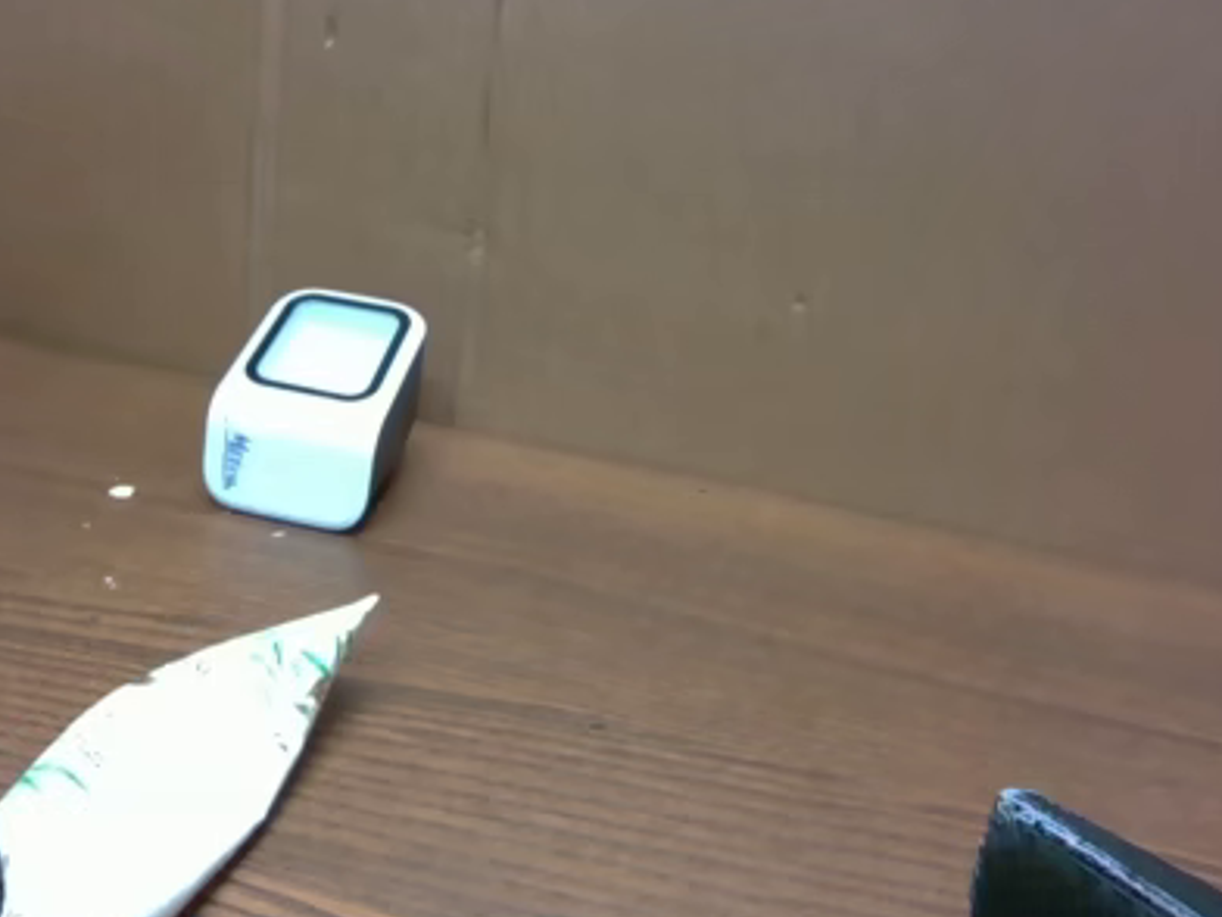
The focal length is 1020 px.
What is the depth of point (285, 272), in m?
0.658
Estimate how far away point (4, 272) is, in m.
0.710
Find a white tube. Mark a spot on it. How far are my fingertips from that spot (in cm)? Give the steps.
Where the fingertips would meet: at (478, 844), depth ≈ 9.5 cm
White tube: at (138, 803), depth ≈ 29.3 cm
Forward = object depth - fingertip depth = 29.3 - 9.5 = 19.8 cm
Right of the fingertips ≈ -9.9 cm
Down from the fingertips ≈ 6.1 cm
Straight-line distance = sqrt(forward^2 + right^2 + down^2) = sqrt(19.8^2 + (-9.9)^2 + 6.1^2) = 23.0 cm
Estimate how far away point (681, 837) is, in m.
0.355
